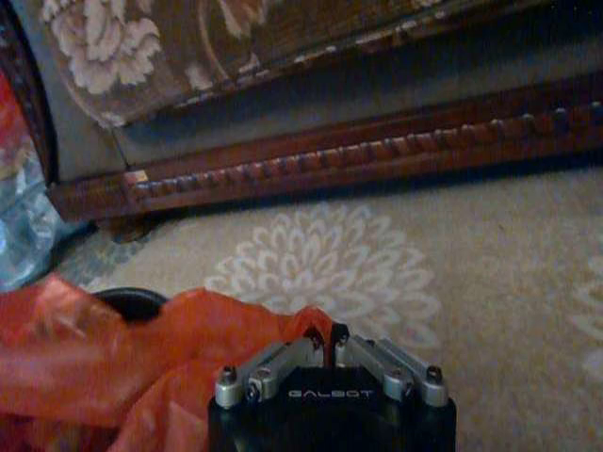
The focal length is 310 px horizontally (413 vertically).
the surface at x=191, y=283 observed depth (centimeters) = 65
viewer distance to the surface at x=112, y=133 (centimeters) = 65
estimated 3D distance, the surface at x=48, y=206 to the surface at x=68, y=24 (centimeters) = 50
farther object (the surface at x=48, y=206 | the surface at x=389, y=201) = surface at x=48, y=206
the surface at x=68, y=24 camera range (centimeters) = 47
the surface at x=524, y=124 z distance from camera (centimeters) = 46
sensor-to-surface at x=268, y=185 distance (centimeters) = 61
